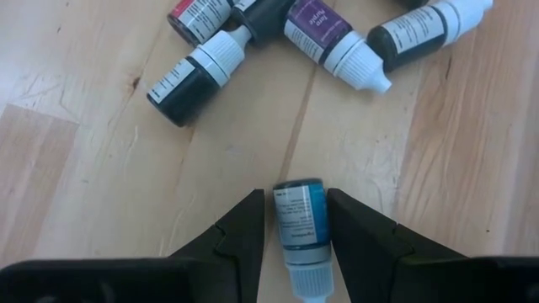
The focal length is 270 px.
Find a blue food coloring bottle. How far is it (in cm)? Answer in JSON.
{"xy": [300, 220], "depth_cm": 9.7}
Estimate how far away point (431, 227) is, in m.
0.108
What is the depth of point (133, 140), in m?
0.119
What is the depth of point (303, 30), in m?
0.104
